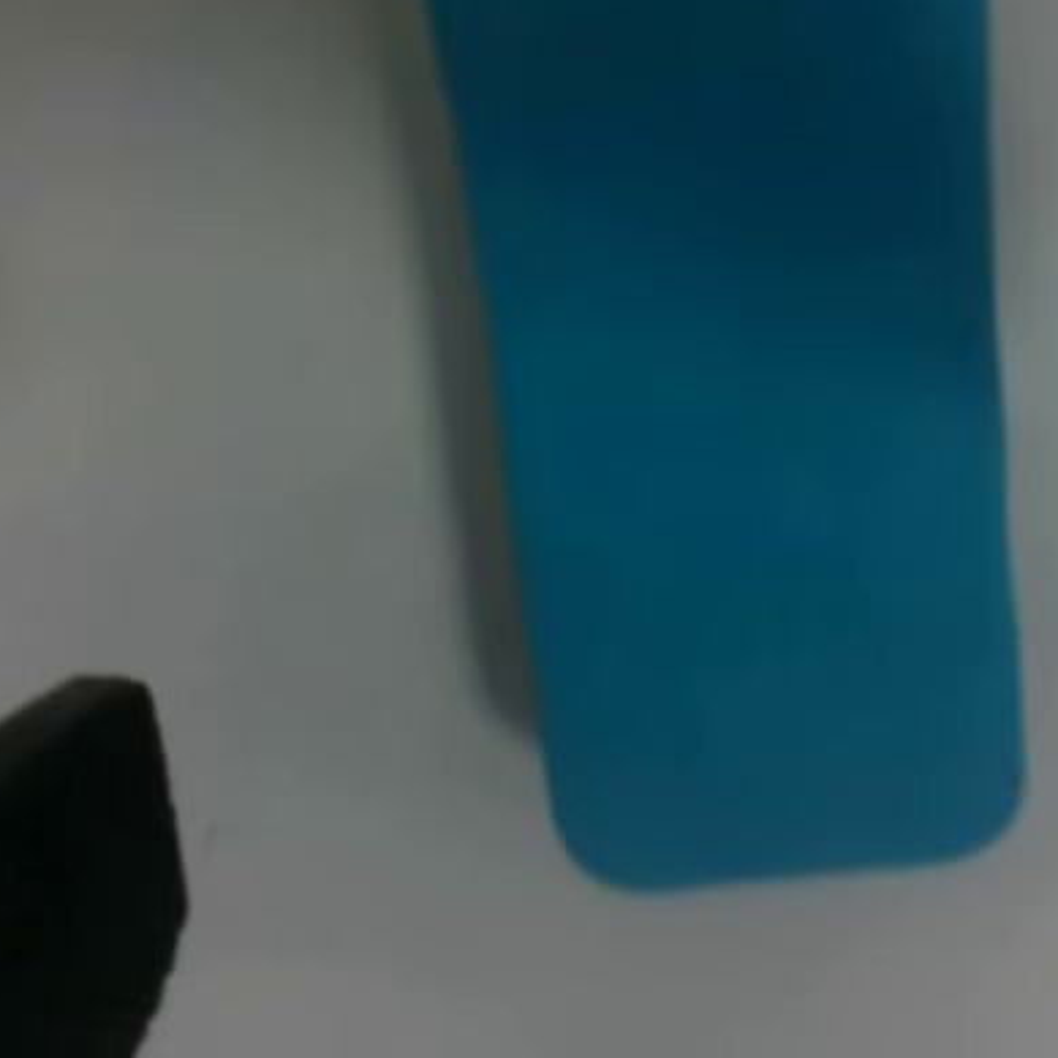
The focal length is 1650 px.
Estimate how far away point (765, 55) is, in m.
0.146
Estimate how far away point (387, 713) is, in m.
0.173
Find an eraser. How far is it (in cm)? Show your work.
Pixel: (727, 325)
Endpoints: (488, 326), (996, 303)
Size in pixels = sqrt((996 - 488)^2 + (326 - 303)^2) = 509 px
Actual size ≈ 4.8 cm
Depth = focal length * actual size / size in pixels = 1650 * 4.8 / 509 = 15.6 cm
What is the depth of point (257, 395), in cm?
16.1
